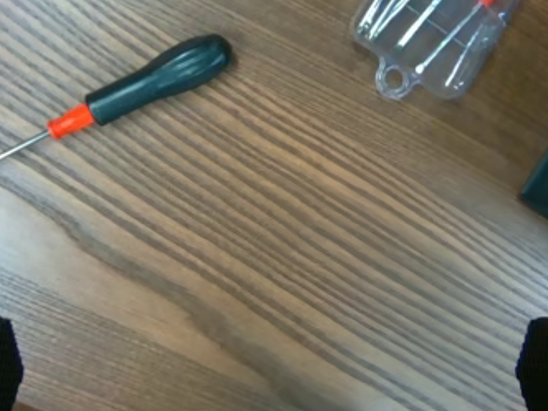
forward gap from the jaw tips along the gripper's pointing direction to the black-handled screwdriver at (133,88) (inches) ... 7.1
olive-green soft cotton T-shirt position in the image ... no olive-green soft cotton T-shirt in this image
